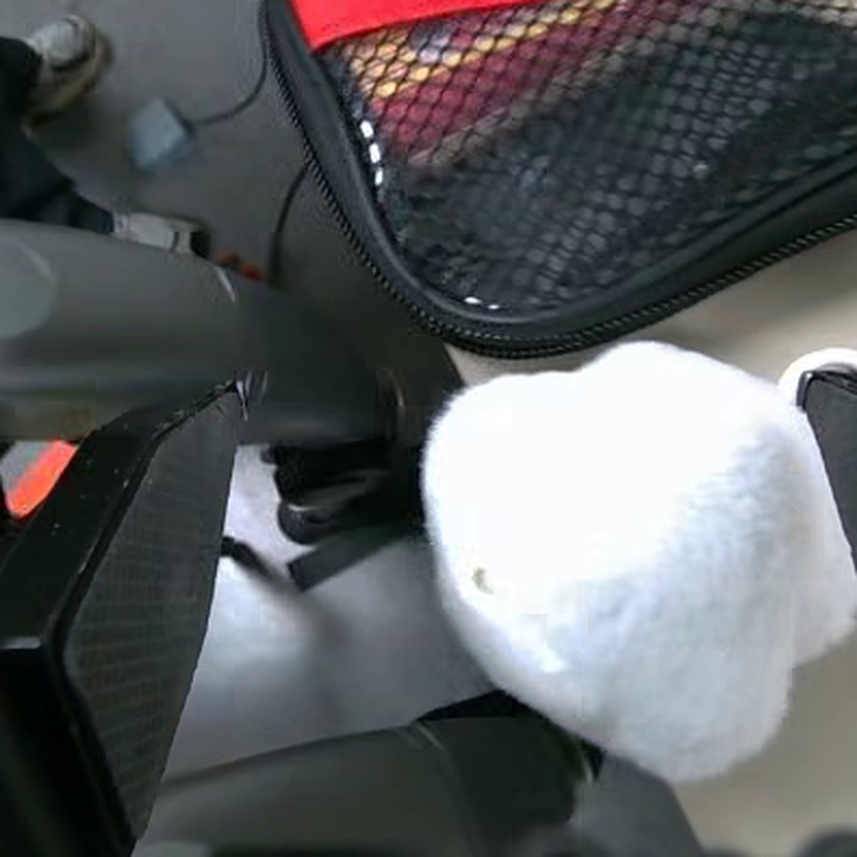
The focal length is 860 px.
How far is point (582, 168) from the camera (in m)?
0.16
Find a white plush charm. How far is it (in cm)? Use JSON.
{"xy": [638, 532], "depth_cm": 10.6}
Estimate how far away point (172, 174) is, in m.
1.08
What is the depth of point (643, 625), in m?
0.10
